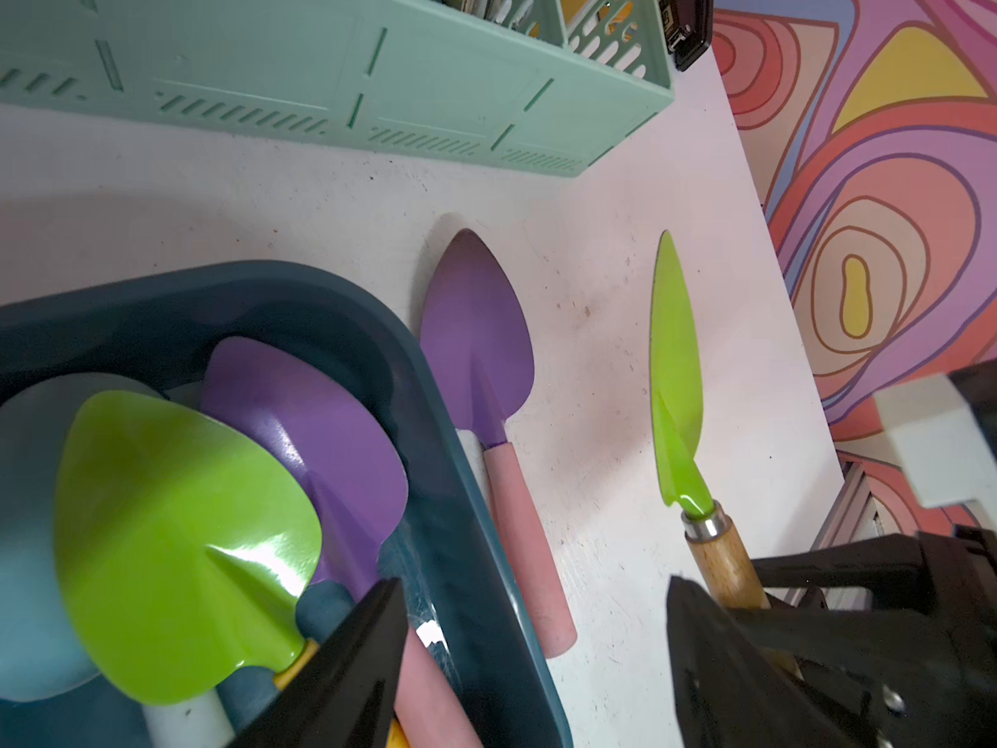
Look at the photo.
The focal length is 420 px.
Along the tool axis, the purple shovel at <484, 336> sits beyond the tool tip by 0.16 m.
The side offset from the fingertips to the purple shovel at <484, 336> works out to 0.03 m to the left.
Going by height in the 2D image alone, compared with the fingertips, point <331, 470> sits higher.
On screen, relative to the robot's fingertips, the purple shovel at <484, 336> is higher.
